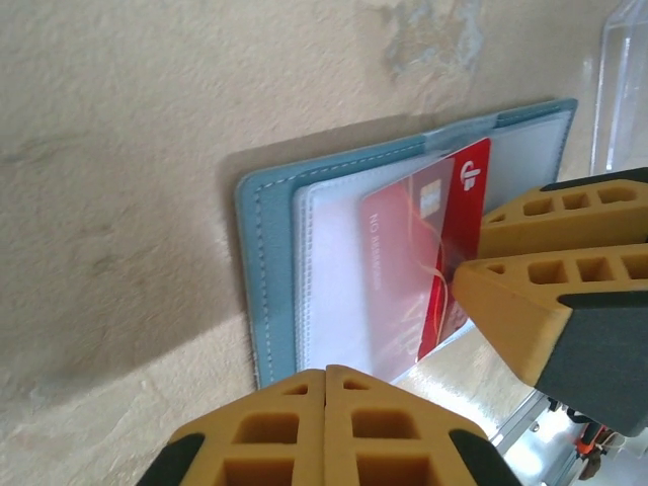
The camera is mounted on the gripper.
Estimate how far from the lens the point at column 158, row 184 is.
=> about 0.078 m
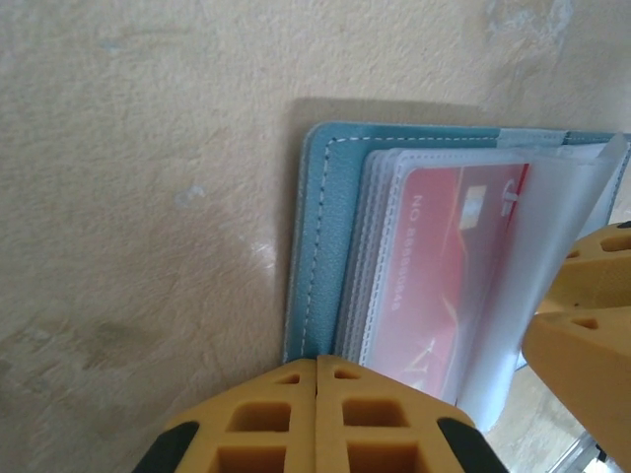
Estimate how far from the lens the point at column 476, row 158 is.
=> about 0.087 m
